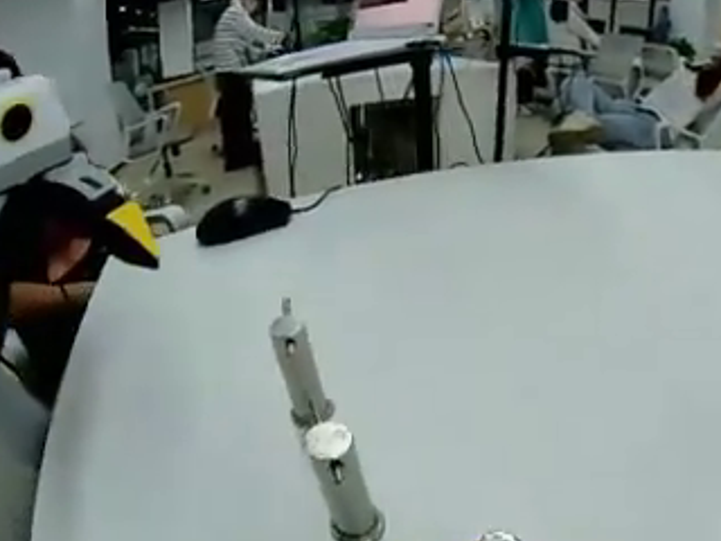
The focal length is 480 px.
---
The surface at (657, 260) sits three hundred seventy-eight millimetres from the camera.
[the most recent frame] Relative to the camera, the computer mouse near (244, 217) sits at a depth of five hundred nine millimetres.
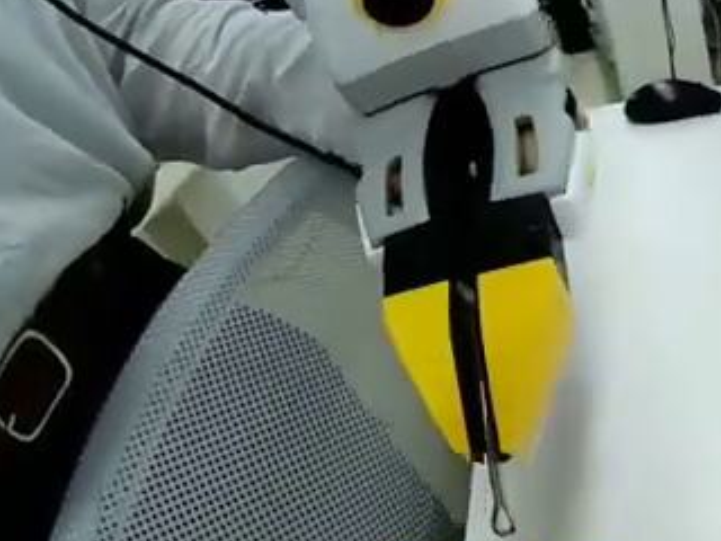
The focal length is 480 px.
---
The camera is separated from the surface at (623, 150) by three hundred ninety-six millimetres.
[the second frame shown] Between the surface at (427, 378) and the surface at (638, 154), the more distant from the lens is the surface at (638, 154).
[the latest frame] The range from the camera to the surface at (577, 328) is two hundred sixty-three millimetres.
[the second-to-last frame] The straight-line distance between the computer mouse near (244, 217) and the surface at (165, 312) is one hundred forty-eight millimetres.
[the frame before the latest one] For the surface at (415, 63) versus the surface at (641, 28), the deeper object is the surface at (641, 28).
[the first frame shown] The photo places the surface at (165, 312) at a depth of four hundred two millimetres.
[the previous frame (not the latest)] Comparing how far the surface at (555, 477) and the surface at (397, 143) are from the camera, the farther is the surface at (397, 143).
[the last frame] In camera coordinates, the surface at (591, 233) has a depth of three hundred twenty-five millimetres.
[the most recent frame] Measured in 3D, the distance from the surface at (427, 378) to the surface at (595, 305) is two hundred two millimetres.
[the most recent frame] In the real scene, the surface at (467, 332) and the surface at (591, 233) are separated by two hundred fifty-five millimetres, point to point.
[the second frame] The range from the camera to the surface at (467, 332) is one hundred eighteen millimetres.
